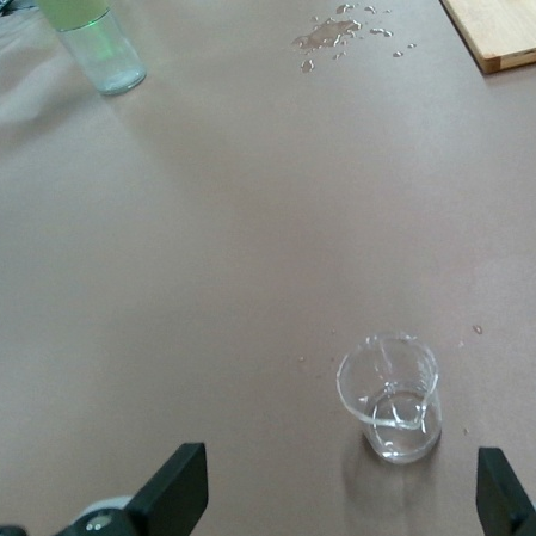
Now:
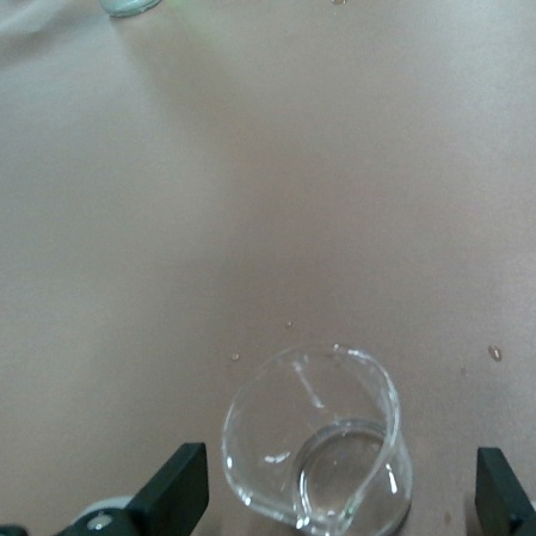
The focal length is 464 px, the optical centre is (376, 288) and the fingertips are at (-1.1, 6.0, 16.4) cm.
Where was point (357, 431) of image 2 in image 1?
[400, 390]
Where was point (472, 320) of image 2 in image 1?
[458, 310]
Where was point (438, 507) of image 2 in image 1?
[458, 426]
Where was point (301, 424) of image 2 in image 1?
[377, 380]
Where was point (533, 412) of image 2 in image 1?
[506, 361]
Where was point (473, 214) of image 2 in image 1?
[447, 237]
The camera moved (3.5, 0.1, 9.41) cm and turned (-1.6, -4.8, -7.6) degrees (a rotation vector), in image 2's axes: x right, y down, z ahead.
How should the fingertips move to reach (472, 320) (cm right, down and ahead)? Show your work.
Match in image 1: (458, 310)
Lens distortion: small
With the camera's turn undone = (458, 310) rotated by (1.6, 4.8, 7.6) degrees = (496, 311)
Disparity in x = 496 − 472 = 24 px
Pixels from centre = 496 − 376 = 120 px
Depth = (focal length × move right − pixels from centre × move ahead) ÷ disparity = (464 × 3.5 − 120 × 9.41) ÷ 24 = (1624 − 1129.2) ÷ 24 = 494.8 ÷ 24 = 20.6 cm
Right of the camera = (x − centre x) × depth ÷ focal length = (472 − 376) × 20.6 ÷ 464 = 4.3 cm
Down from the camera = (y − centre y) × depth ÷ focal length = (320 − 288) × 20.6 ÷ 464 = 1.4 cm
From the fingertips = (right, down, depth) − fingertips = (4.3, 1.4, 20.6) − (-1.1, 6.0, 16.4) = (5.4, -4.6, 4.2) cm
Between the fingers? no
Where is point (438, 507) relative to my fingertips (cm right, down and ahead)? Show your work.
Match in image 1: (458, 426)
Lens distortion: small
With the camera's turn undone = (458, 426) rotated by (1.6, 4.8, 7.6) degrees = (479, 426)
Disparity in y = 426 − 507 = -81 px
Pixels from centre = 426 − 288 = 138 px
Depth = (focal length × move down − pixels from centre × move ahead) ÷ disparity = (464 × 0.1 − 138 × 9.41) ÷ (-81) = (46.4 − 1298.58) ÷ (-81) = -1252.18 ÷ (-81) = 15.5 cm
Right of the camera = (x − centre x) × depth ÷ focal length = (438 − 376) × 15.5 ÷ 464 = 2.1 cm
Down from the camera = (y − centre y) × depth ÷ focal length = (507 − 288) × 15.5 ÷ 464 = 7.3 cm
From the fingertips = (right, down, depth) − fingertips = (2.1, 7.3, 15.5) − (-1.1, 6.0, 16.4) = (3.2, 1.3, -0.9) cm
Between the fingers? maybe
